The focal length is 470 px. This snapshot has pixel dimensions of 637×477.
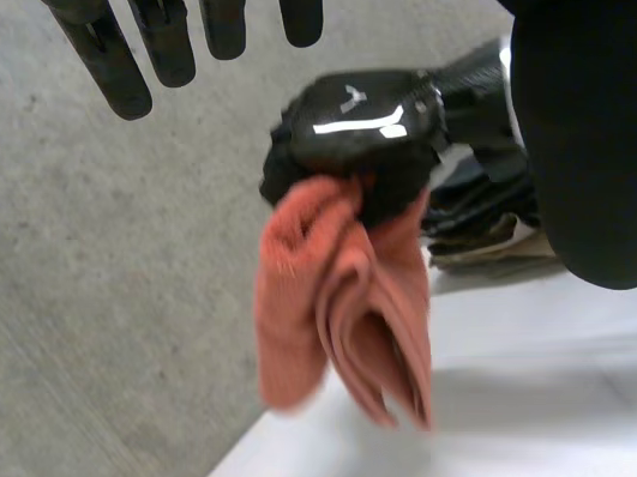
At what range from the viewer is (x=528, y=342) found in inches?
19.27

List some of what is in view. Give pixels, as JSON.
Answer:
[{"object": "towel", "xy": [346, 306]}]

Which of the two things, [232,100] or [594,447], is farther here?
[232,100]

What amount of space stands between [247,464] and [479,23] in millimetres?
1428

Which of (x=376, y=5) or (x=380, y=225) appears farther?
(x=376, y=5)

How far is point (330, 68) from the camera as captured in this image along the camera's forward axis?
1020mm

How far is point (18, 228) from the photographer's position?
0.605 m

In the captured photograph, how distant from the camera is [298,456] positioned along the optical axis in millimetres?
566

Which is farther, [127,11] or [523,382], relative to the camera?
[127,11]

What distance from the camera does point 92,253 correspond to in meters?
0.651

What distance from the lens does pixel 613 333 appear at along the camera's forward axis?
427 mm

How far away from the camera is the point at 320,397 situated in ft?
2.172

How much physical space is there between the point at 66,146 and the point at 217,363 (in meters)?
0.386

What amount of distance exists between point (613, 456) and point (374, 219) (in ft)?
0.769

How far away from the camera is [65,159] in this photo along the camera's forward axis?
658 mm

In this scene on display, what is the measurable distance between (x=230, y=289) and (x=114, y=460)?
0.283m

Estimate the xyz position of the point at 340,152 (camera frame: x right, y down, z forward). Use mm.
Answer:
(13, -52, 283)

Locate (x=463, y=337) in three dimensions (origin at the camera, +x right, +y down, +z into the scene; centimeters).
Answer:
(17.5, 12.0, 57.3)
